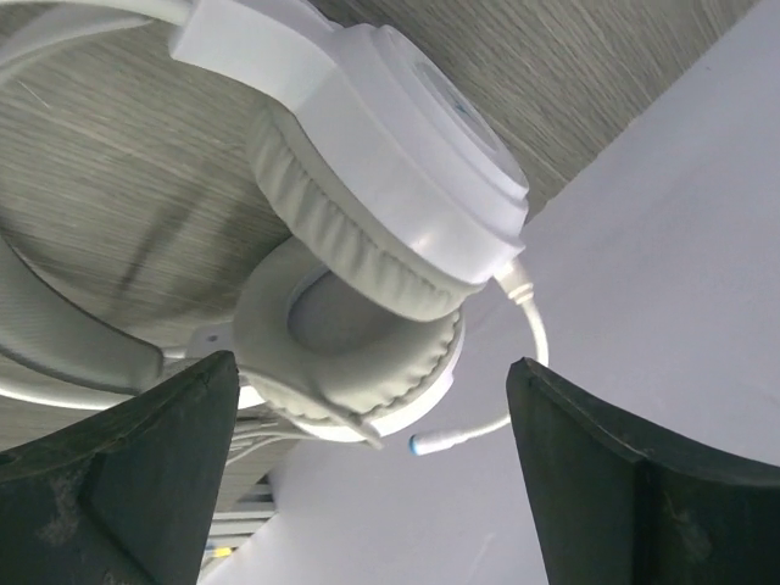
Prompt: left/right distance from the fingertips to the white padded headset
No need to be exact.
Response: 5 mm right

